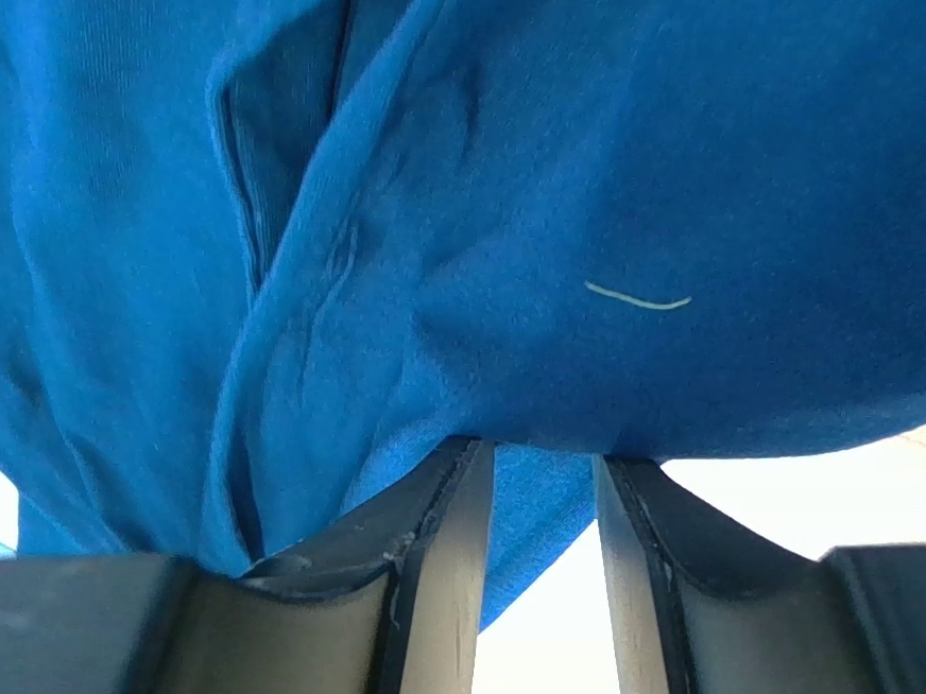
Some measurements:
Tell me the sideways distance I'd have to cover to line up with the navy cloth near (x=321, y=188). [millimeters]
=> 41 left
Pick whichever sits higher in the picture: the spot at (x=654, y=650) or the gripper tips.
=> the gripper tips
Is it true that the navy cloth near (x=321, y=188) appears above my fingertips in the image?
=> yes
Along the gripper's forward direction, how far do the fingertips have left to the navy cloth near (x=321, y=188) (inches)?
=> 0.9
